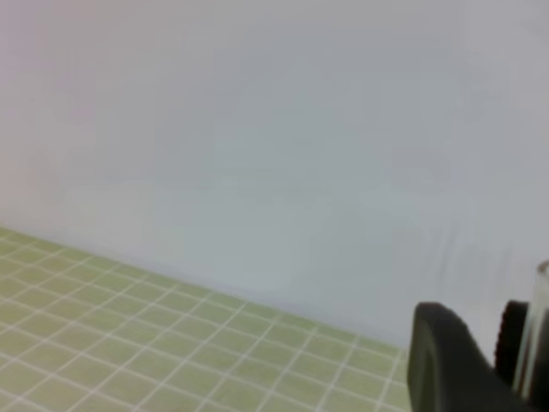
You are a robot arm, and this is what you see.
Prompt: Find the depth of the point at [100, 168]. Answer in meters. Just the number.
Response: 0.754

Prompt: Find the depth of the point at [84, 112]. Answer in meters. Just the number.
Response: 0.739

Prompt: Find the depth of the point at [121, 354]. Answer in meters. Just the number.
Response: 0.572

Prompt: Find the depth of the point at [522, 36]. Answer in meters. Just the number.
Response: 0.501

